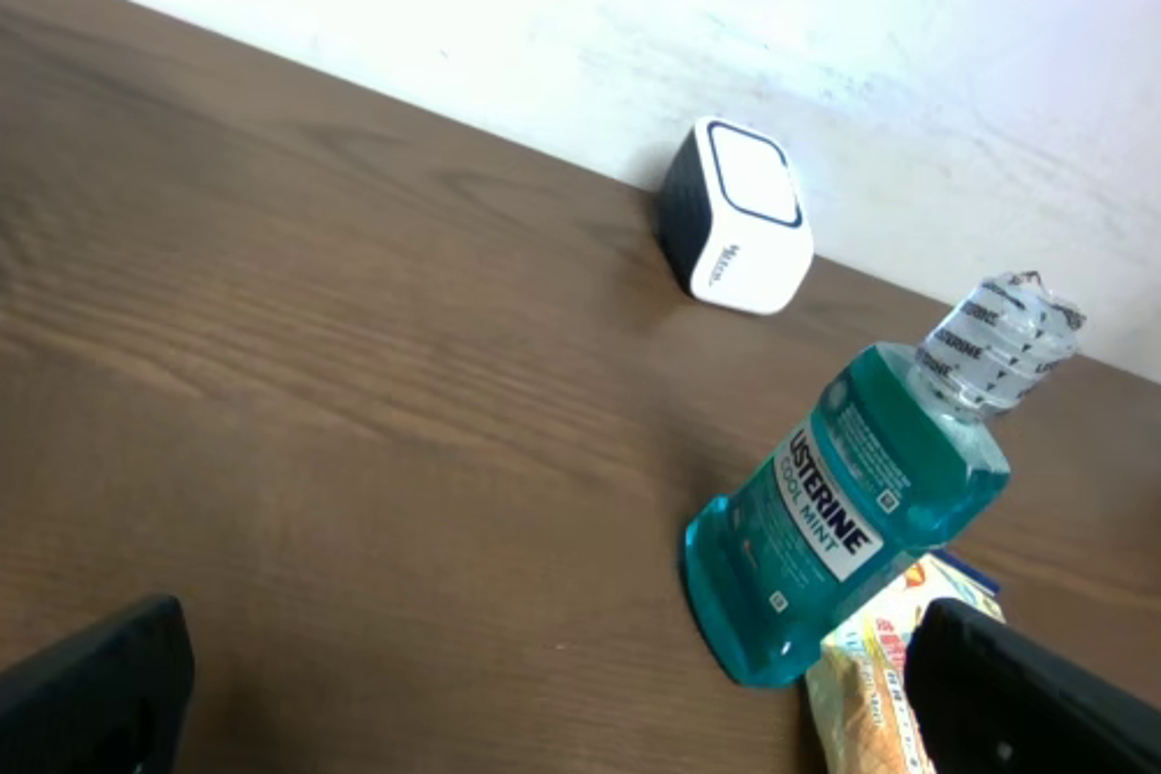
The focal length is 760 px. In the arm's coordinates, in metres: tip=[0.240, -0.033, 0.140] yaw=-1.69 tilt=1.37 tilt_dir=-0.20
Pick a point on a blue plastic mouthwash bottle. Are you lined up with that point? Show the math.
Blue plastic mouthwash bottle: pixel (877, 478)
Spot straight below the gripper: below the image
Gap right in the image ≈ 0.136 m
Gap up in the image ≈ 0.117 m
Image right, in the arm's axes = (cos(yaw), sin(yaw)) = (cos(-1.69), sin(-1.69)) = (-0.119, -0.993)
Image up, in the arm's axes = (-sin(yaw), cos(yaw)) = (0.993, -0.119)
Move = gap right × image right + gap up × image up = 0.136 × (-0.119, -0.993) + 0.117 × (0.993, -0.119) = (0.100, -0.149) m
New position = tip + move = (0.240, -0.033) + (0.100, -0.149) = (0.340, -0.182) m
Distance to move = √(0.100² + (-0.149)²) = 0.179 m
Lined up (within 0.02 m)? 0.179 ≥ 0.02, so no
